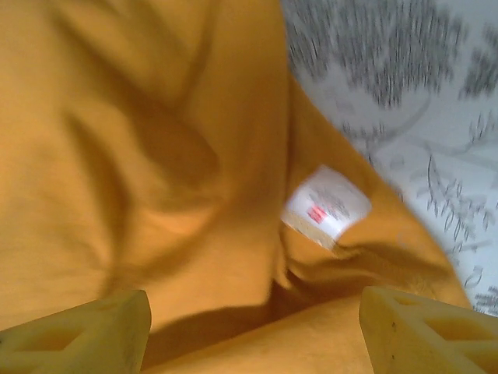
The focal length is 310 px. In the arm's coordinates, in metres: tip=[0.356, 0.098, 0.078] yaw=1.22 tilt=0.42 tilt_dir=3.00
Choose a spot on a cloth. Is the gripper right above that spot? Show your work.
Cloth: at (161, 136)
Going straight down, the gripper lands at: (264, 254)
Gap right in the image ≈ -0.052 m
Gap up in the image ≈ 0.061 m
Image right, in the arm's axes = (cos(yaw), sin(yaw)) = (cos(1.22), sin(1.22)) = (0.344, 0.939)
Image up, in the arm's axes = (-sin(yaw), cos(yaw)) = (-0.939, 0.344)
Move = gap right × image right + gap up × image up = -0.052 × (0.344, 0.939) + 0.061 × (-0.939, 0.344) = (-0.075, -0.028) m
Goal = tip + move = (0.356, 0.098) + (-0.075, -0.028) = (0.281, 0.070) m
Distance to move = √((-0.075)² + (-0.028)²) = 0.080 m
Lined up (within 0.02 m)? 0.080 ≥ 0.02, so no
